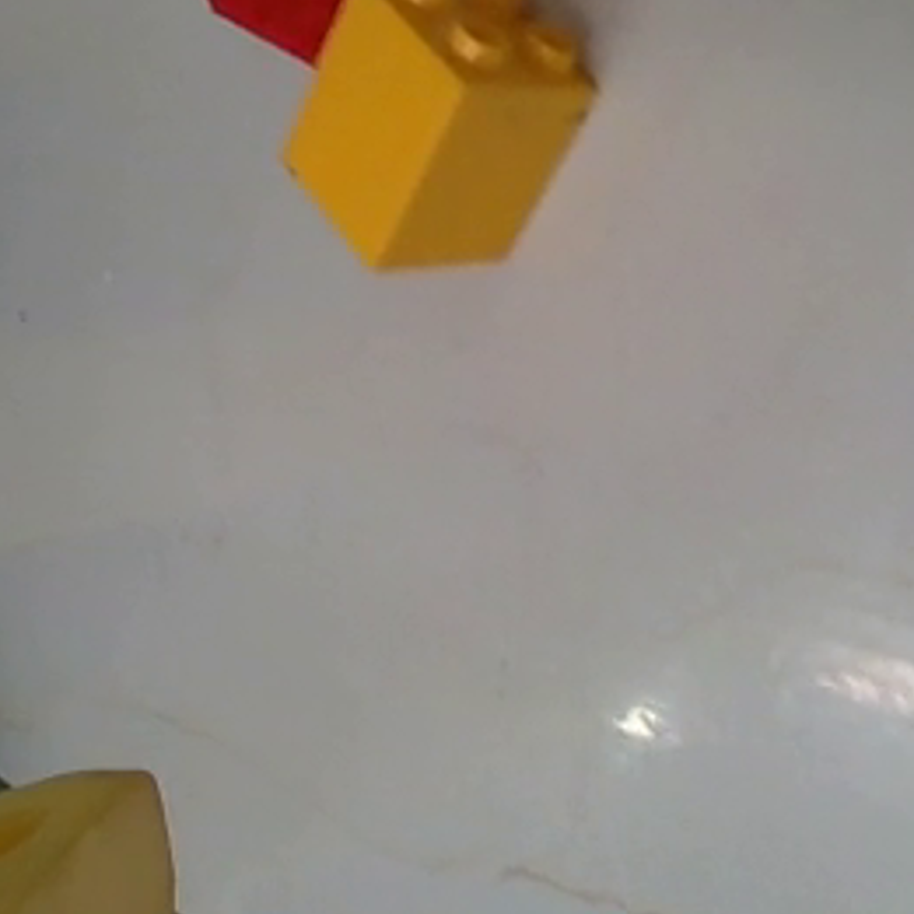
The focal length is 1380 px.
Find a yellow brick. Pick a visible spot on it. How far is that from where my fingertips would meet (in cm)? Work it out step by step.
Where the fingertips would meet: pixel (583, 842), depth ≈ 9.4 cm
Yellow brick: pixel (449, 103), depth ≈ 21.2 cm
Forward = object depth − fingertip depth = 21.2 − 9.4 = 11.8 cm
Right of the fingertips ≈ -1.9 cm
Down from the fingertips ≈ -7.2 cm
Straight-line distance = √(forward² + right² + down²) = √(11.8² + (-1.9)² + (-7.2)²) = 14.0 cm
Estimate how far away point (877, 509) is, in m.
0.204
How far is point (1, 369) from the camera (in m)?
0.394
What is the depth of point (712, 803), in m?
0.232
